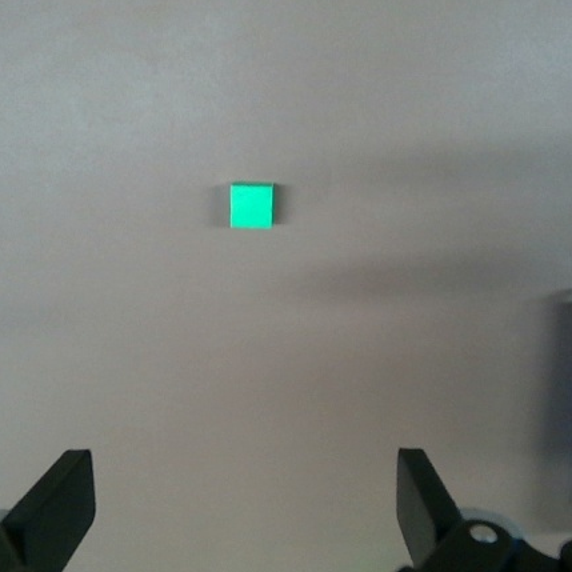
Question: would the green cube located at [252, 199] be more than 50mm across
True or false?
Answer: False.

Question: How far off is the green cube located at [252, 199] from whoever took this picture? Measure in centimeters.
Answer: 43.6

